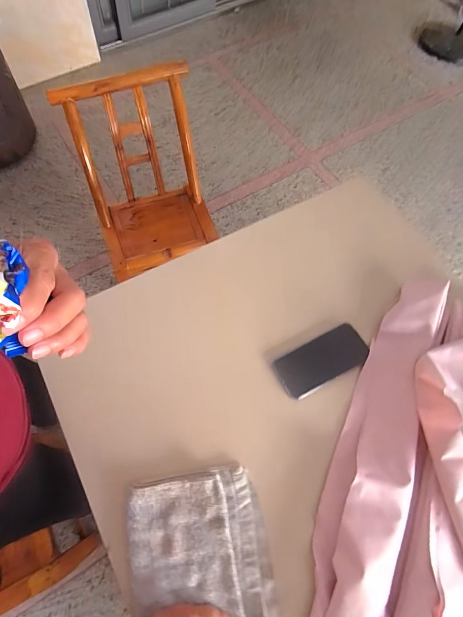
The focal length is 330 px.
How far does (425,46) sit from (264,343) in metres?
2.224

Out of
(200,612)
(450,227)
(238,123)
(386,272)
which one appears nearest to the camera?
(200,612)

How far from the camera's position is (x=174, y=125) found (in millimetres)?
1670

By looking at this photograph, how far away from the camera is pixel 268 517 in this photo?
499mm

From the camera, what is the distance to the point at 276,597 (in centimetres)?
45.1

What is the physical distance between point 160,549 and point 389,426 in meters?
0.399

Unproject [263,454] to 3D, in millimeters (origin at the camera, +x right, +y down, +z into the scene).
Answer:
(49, 243, 539)

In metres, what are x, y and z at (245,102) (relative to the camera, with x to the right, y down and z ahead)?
(0.054, -1.049, 1.756)

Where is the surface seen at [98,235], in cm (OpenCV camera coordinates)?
(-60.4, -31.9, 142.3)

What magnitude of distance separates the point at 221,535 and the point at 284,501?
0.110 m

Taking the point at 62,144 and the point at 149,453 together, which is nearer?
the point at 149,453

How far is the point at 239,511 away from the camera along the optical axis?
48.5cm

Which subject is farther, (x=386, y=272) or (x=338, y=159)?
(x=338, y=159)

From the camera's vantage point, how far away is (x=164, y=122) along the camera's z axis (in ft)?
5.427

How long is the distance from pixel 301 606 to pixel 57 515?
45.1 cm

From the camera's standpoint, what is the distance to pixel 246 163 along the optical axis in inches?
63.96

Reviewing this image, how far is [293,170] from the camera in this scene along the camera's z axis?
5.586 feet

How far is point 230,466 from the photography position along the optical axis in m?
0.509

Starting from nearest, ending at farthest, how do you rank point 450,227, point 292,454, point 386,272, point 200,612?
1. point 200,612
2. point 292,454
3. point 386,272
4. point 450,227

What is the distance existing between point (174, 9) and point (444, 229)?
5.959 ft

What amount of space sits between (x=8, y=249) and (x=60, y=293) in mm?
52

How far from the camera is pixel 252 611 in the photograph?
43.1cm

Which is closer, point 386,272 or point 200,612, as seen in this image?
point 200,612
